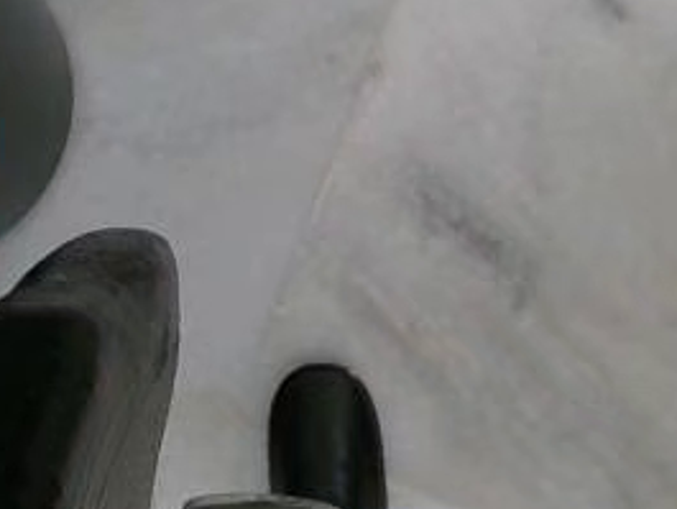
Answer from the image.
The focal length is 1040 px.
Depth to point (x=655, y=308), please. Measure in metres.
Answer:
0.679 m
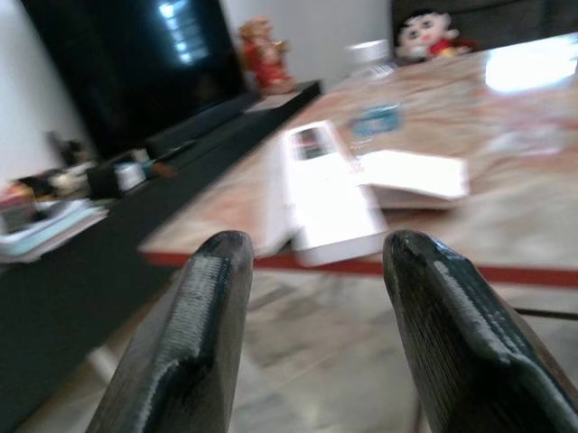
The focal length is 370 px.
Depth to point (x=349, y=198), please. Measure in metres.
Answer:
0.315 m
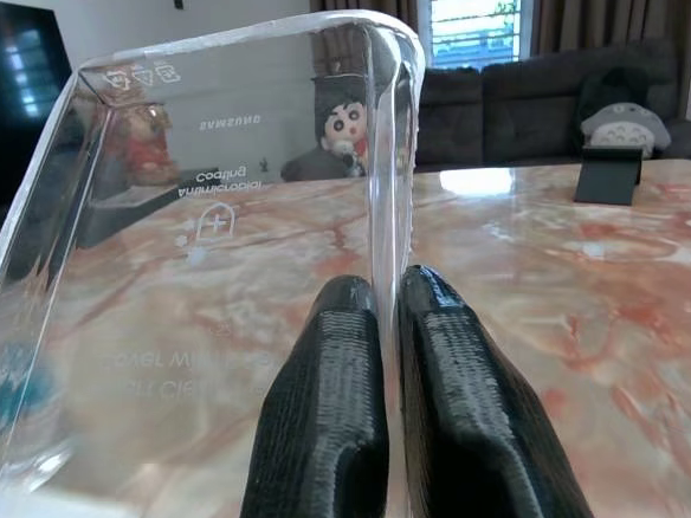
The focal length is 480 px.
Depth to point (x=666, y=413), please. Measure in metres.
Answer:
0.258 m
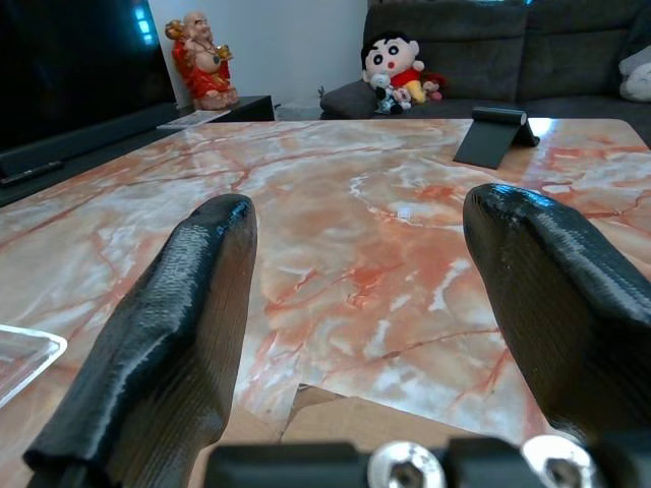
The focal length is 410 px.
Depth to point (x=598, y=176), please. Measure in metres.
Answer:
0.478 m
